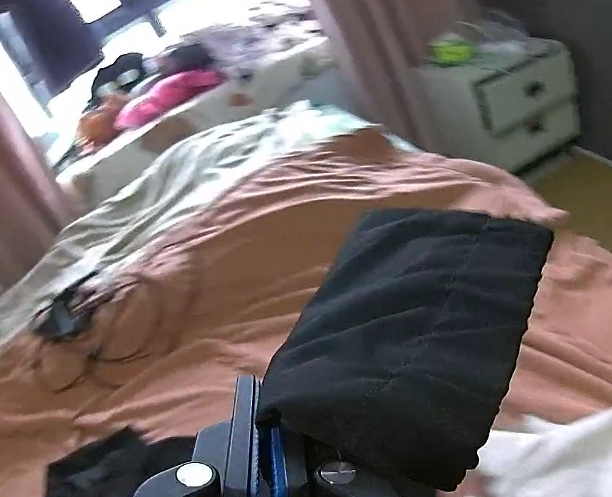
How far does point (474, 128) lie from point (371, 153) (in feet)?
1.831

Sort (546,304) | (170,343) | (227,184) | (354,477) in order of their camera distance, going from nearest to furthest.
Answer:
(354,477), (546,304), (170,343), (227,184)

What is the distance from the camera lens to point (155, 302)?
2.266ft

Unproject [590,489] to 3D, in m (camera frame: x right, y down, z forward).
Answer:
(0.221, 0.173, 0.242)

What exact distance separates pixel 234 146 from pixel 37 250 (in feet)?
2.872

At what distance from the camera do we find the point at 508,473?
29.5 centimetres

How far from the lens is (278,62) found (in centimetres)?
140.5

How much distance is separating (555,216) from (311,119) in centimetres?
61.6

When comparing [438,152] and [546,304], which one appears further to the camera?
[438,152]

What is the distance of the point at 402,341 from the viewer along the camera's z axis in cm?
9.6

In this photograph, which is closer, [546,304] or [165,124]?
[546,304]

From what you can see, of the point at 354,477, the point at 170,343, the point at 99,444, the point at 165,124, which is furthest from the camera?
the point at 165,124

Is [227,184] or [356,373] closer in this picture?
[356,373]

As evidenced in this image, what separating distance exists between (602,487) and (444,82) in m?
1.210

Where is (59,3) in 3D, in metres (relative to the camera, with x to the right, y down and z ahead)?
(-0.970, -1.034, 1.388)

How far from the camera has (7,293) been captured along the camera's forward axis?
113.4cm

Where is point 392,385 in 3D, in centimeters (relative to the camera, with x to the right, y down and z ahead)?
(1.8, 2.8, 8.6)

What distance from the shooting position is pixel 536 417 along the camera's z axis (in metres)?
0.347

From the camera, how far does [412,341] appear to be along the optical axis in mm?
95

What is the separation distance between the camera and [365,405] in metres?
0.084

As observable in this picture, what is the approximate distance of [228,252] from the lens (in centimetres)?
70.2

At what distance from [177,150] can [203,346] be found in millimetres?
718

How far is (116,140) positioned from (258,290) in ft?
3.722
